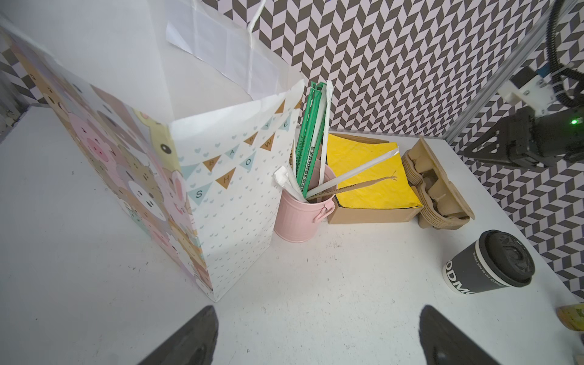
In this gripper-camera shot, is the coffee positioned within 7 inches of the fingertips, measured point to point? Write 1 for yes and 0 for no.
0
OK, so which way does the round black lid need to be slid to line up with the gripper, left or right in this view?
Left
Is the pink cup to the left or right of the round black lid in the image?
Left
